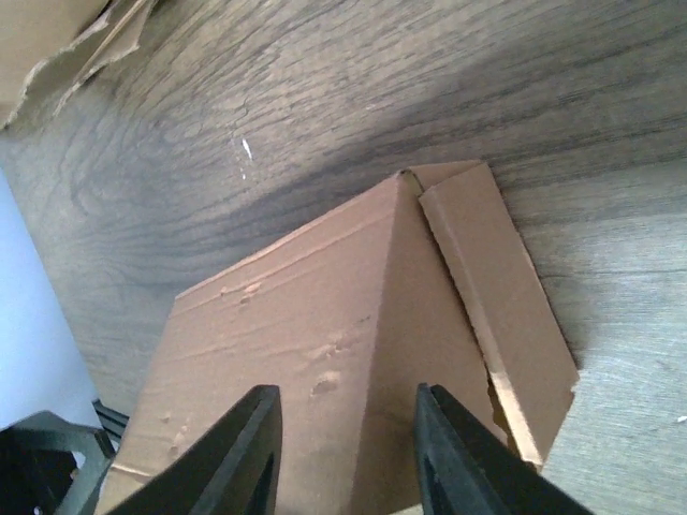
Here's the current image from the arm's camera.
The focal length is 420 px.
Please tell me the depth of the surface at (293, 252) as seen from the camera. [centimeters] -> 15.4 centimeters
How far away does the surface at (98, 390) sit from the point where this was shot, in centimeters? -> 61.6 centimeters
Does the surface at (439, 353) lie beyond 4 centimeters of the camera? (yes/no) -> yes
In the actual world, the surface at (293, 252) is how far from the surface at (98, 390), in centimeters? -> 60.9 centimeters
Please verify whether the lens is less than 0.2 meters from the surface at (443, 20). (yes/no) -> yes
